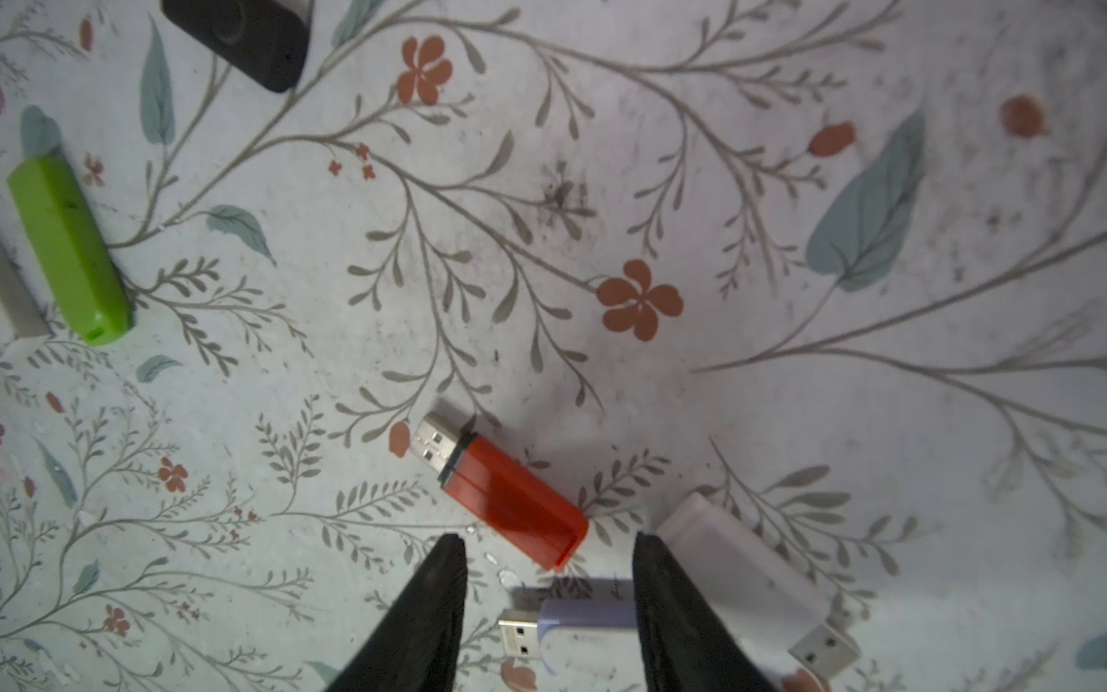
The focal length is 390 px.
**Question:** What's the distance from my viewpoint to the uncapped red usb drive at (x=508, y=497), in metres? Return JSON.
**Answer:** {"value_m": 0.10}

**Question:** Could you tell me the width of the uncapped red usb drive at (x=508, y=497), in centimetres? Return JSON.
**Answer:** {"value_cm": 2}

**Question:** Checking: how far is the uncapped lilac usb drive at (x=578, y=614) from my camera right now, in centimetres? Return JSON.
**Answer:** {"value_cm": 11}

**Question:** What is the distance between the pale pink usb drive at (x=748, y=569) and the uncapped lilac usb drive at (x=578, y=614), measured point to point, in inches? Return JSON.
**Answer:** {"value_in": 2}

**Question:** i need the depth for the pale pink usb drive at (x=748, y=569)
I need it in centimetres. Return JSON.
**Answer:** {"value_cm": 9}

